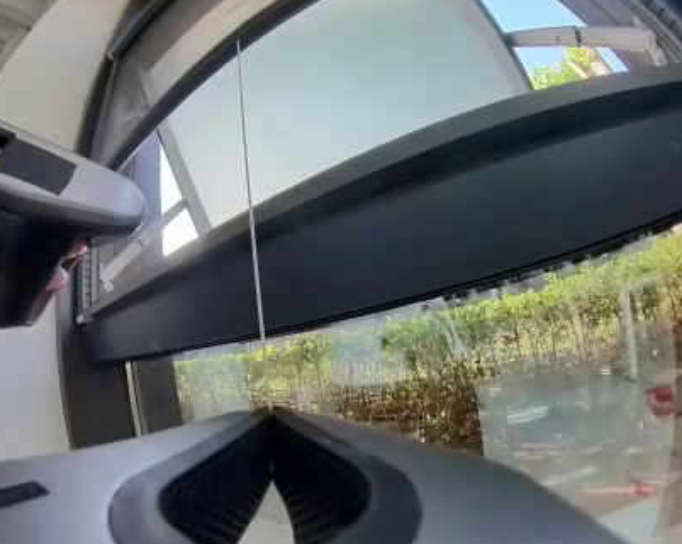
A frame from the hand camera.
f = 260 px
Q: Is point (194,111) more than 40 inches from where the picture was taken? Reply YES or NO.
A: NO.
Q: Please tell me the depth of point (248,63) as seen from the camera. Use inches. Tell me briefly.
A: Its depth is about 19.5 inches.
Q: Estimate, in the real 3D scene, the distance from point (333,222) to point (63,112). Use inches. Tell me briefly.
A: Estimated: 29.0 inches.
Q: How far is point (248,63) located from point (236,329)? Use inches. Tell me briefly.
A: Straight line: 25.4 inches.
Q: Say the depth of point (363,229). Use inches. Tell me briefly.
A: Point (363,229) sits about 6.5 inches away.
